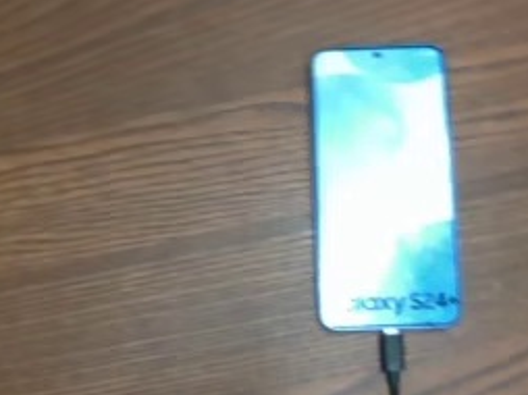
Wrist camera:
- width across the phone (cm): 8
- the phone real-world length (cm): 16
